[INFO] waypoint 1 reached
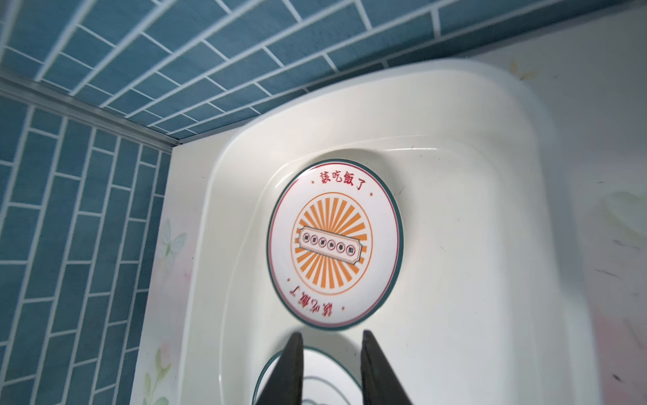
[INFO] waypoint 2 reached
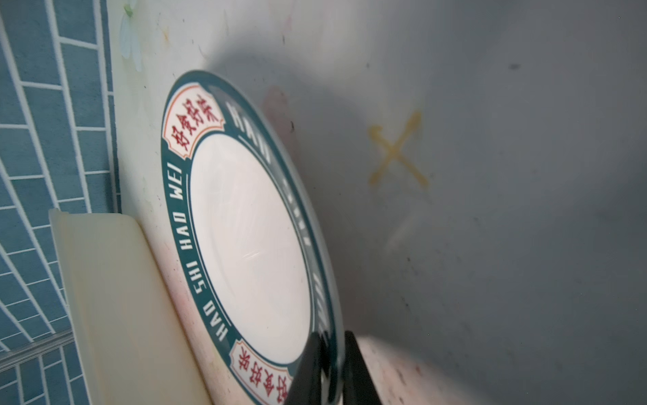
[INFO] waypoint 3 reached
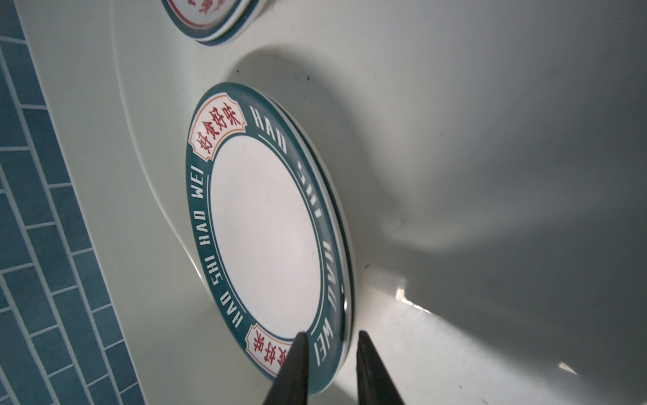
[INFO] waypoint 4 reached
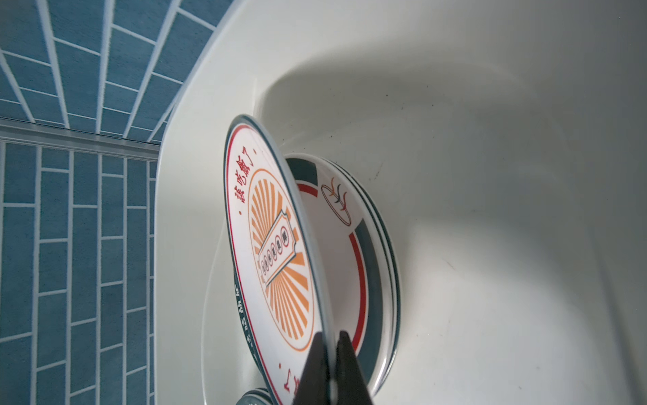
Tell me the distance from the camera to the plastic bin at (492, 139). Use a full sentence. Measured from the camera, the plastic bin at (492, 139) is 0.112 m away.
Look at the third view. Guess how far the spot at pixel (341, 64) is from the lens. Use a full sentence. The photo places the spot at pixel (341, 64) at a depth of 0.093 m.
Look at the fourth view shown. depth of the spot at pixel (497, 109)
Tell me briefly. The spot at pixel (497, 109) sits 0.111 m from the camera.
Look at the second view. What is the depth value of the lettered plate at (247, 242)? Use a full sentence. The distance between the camera and the lettered plate at (247, 242) comes out to 0.141 m.
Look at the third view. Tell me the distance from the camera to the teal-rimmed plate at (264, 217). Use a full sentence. From the lens, the teal-rimmed plate at (264, 217) is about 0.143 m away.
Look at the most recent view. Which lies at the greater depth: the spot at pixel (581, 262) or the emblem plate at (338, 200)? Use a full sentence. In terms of distance to the camera, between the spot at pixel (581, 262) and the emblem plate at (338, 200) the larger belongs to the emblem plate at (338, 200).
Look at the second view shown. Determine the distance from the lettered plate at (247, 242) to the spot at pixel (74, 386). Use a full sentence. A string stretched from the lettered plate at (247, 242) to the spot at pixel (74, 386) would measure 1.011 m.
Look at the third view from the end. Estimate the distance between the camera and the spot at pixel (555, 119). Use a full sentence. The spot at pixel (555, 119) lies at roughly 0.050 m from the camera.
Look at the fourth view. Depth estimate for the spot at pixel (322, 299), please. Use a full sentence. From the lens, the spot at pixel (322, 299) is about 0.081 m away.
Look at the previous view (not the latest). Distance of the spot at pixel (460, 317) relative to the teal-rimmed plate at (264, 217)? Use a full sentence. From the teal-rimmed plate at (264, 217) to the spot at pixel (460, 317) it is 0.110 m.
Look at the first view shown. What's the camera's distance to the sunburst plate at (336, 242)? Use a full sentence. Relative to the camera, the sunburst plate at (336, 242) sits at a depth of 0.271 m.
